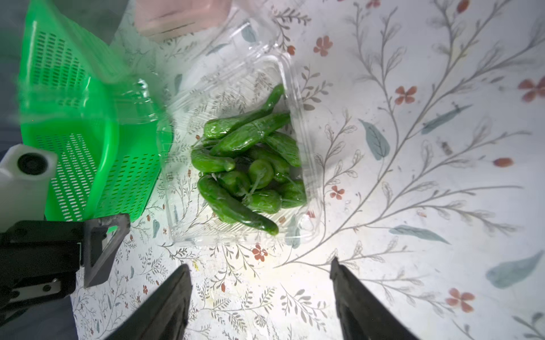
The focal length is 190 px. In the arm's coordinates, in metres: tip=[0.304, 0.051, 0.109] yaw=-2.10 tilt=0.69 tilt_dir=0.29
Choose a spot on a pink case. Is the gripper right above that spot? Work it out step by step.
Pink case: at (165, 19)
Spot straight below the gripper: (320, 223)
Offset right in the picture ≈ -0.190 m
Offset up in the picture ≈ 0.225 m
Picture right, in the arm's axes = (cos(yaw), sin(yaw)) = (cos(-2.10), sin(-2.10)) = (-0.505, -0.863)
Picture up, in the arm's axes = (-sin(yaw), cos(yaw)) = (0.863, -0.505)
Move = offset right × picture right + offset up × picture up = -0.190 × (-0.505, -0.863) + 0.225 × (0.863, -0.505) = (0.290, 0.050) m
Goal = tip + move = (0.304, 0.051) + (0.290, 0.050) = (0.594, 0.101) m
Length of the move = √(0.290² + 0.050²) = 0.294 m
Lined up (within 0.02 m)? 0.294 ≥ 0.02, so no
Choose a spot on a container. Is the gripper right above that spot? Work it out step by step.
Container: at (239, 67)
Spot straight below the gripper: (320, 223)
Offset right in the picture ≈ -0.096 m
Offset up in the picture ≈ 0.158 m
Picture right, in the arm's axes = (cos(yaw), sin(yaw)) = (cos(-2.10), sin(-2.10)) = (-0.505, -0.863)
Picture up, in the arm's axes = (-sin(yaw), cos(yaw)) = (0.863, -0.505)
Move = offset right × picture right + offset up × picture up = -0.096 × (-0.505, -0.863) + 0.158 × (0.863, -0.505) = (0.185, 0.003) m
Goal = tip + move = (0.304, 0.051) + (0.185, 0.003) = (0.489, 0.054) m
Length of the move = √(0.185² + 0.003²) = 0.185 m
Lined up (within 0.02 m)? 0.185 ≥ 0.02, so no
